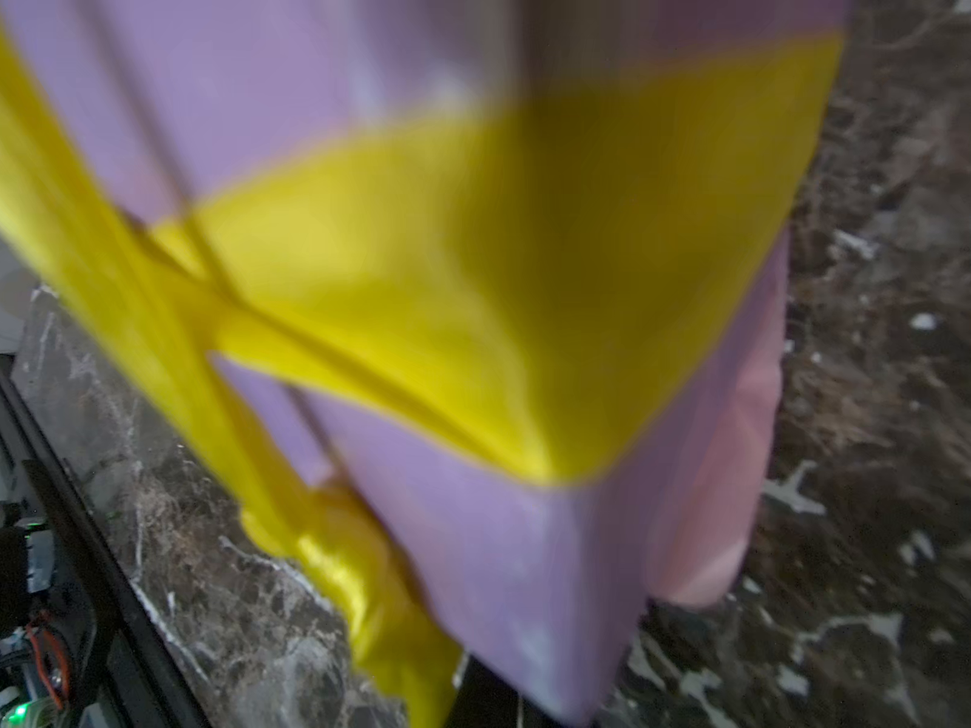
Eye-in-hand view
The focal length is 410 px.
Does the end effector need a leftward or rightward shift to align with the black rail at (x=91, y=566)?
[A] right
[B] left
[B] left
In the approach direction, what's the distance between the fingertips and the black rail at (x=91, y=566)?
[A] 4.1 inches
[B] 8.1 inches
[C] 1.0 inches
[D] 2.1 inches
[A] 4.1 inches
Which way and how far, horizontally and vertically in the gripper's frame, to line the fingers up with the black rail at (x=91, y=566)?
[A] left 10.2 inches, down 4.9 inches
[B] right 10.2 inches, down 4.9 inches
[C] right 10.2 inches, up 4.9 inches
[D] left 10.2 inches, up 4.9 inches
[A] left 10.2 inches, down 4.9 inches
